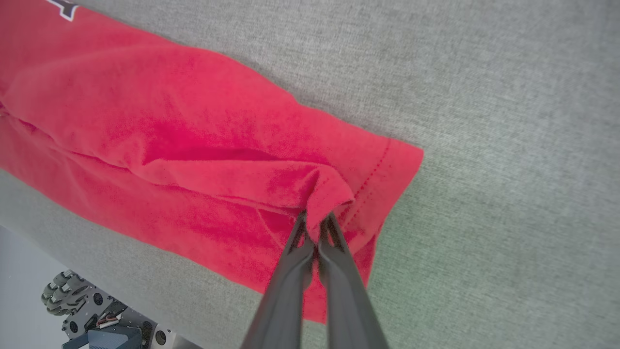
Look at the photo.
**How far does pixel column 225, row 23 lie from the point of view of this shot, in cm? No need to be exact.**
14 centimeters

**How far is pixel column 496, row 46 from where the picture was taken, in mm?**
114 millimeters

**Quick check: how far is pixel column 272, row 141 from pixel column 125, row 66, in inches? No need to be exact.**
4 inches

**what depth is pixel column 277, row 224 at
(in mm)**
134 millimeters

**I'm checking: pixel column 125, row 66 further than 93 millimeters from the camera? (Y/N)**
Y

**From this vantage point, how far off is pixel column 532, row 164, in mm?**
113 millimeters

